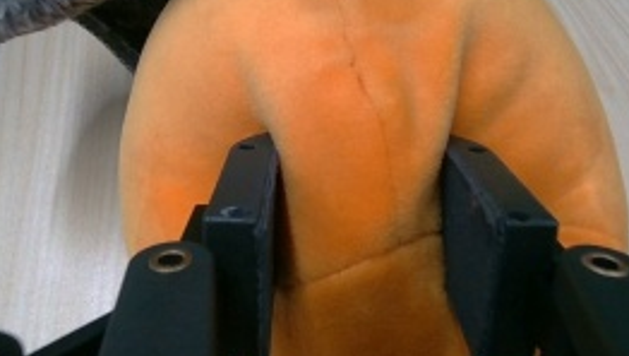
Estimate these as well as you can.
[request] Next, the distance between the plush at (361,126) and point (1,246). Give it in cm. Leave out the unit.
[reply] 14.3
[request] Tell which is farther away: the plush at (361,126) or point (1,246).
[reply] point (1,246)
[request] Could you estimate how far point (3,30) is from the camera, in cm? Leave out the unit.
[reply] 12.9
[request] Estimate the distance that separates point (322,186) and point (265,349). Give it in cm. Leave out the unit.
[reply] 2.7
